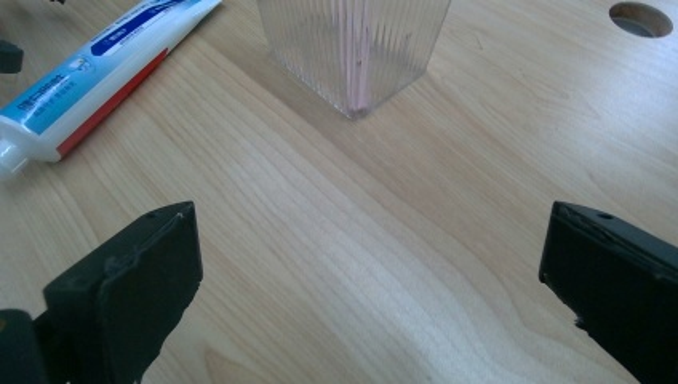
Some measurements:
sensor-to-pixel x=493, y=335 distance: 17.3 cm.
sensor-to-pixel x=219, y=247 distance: 19.5 cm.
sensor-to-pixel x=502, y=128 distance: 23.7 cm.
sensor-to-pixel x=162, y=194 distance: 21.1 cm.
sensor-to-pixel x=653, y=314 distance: 6.0 cm.
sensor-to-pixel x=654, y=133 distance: 23.6 cm.
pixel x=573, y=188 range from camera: 21.5 cm.
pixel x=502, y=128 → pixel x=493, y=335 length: 13.6 cm.
